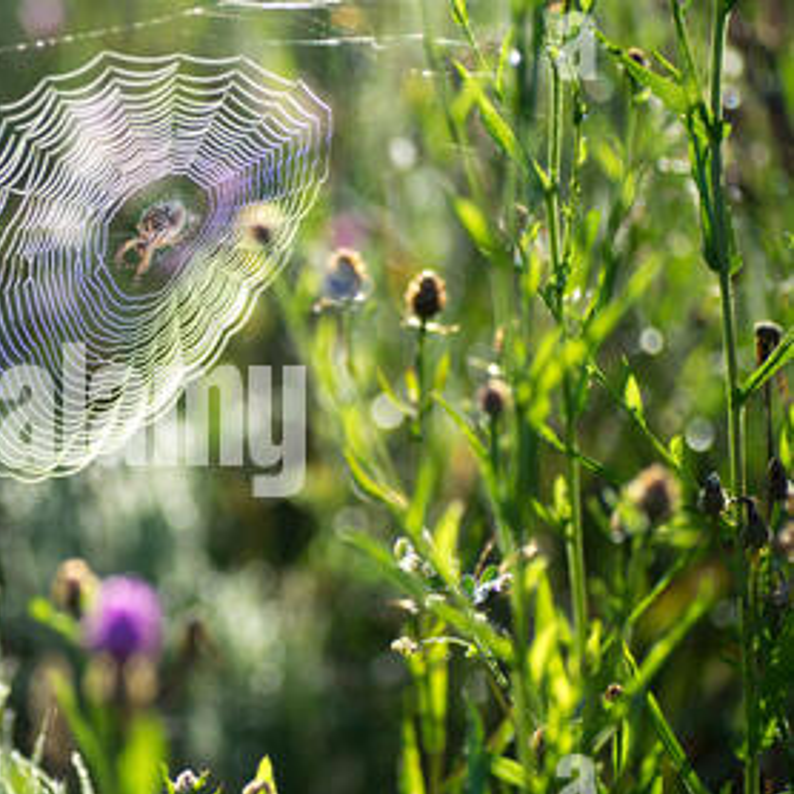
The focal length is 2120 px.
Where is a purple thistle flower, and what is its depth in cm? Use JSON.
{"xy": [124, 621], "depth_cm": 92.2}
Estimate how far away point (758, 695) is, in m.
0.869
